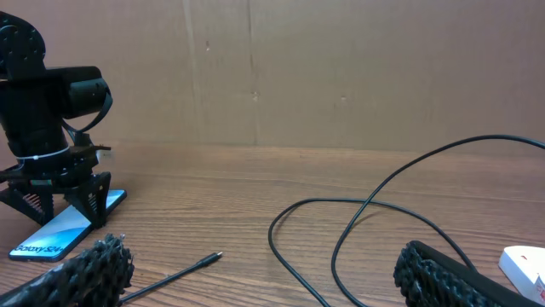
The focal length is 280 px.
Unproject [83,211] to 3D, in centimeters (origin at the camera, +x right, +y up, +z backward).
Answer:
(-26.1, -8.3, -38.3)

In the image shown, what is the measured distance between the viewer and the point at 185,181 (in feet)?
1.729

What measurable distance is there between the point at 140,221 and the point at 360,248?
0.322m

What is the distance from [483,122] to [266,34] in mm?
453

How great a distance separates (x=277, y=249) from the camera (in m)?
0.353

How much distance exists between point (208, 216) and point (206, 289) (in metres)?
0.134

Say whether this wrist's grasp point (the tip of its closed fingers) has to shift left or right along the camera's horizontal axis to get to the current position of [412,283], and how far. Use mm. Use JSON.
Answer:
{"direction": "right", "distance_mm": 47}

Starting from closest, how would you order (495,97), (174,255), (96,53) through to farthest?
(174,255)
(495,97)
(96,53)

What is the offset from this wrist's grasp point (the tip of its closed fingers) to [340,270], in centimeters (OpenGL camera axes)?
(8.1, -10.1, -22.1)

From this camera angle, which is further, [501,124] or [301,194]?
[501,124]

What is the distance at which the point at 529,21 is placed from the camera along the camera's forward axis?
453 millimetres

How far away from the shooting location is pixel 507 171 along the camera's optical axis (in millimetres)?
485

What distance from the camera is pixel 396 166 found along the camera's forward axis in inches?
20.68

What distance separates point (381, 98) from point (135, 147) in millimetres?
590

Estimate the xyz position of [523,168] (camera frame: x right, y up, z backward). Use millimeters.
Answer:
(454, -29, -490)

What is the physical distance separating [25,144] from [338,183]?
452mm

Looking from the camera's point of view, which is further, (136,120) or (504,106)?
(136,120)

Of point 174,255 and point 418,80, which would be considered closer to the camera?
point 174,255

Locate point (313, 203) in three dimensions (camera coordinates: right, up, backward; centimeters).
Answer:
(6.9, -8.1, -43.8)

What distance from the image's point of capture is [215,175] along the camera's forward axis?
1.773 feet

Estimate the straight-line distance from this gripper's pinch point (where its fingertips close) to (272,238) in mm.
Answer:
290

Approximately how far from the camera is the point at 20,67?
30.9 centimetres

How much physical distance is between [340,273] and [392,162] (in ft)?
0.990

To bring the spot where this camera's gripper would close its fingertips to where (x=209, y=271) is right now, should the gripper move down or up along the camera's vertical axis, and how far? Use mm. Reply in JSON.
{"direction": "down", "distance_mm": 107}

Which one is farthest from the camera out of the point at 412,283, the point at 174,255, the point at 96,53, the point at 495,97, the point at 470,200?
the point at 96,53

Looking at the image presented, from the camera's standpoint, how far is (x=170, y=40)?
1.964ft

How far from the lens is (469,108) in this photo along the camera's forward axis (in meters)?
0.522
